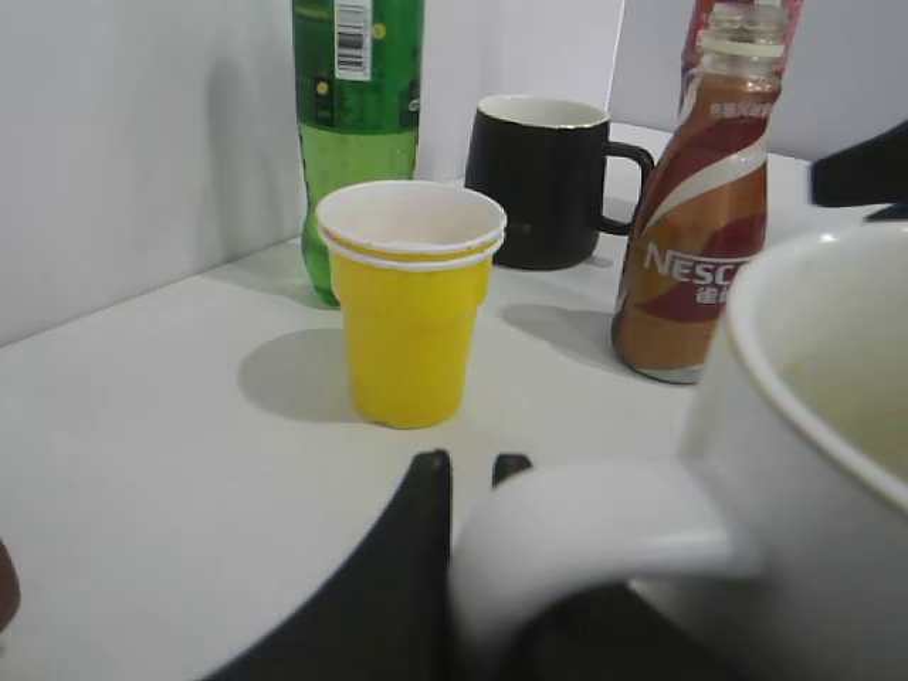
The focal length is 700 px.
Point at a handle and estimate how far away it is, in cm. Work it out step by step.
Location: (562, 531)
Edges: (449, 594), (707, 497)
Apparent size = √((707 − 449)² + (594 − 497)²) = 276 px
Actual size ≈ 2.9 cm
Distance = focal length × actual size ÷ apparent size = 700 × 2.9 ÷ 276 = 7.4 cm
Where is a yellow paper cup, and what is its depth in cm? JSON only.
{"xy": [402, 220], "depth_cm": 29.3}
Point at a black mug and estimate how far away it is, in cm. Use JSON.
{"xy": [541, 149], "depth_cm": 38.9}
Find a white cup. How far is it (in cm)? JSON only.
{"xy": [763, 539], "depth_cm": 7.1}
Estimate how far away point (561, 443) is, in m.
0.276
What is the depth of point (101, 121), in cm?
31.6
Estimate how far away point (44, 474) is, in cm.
24.4
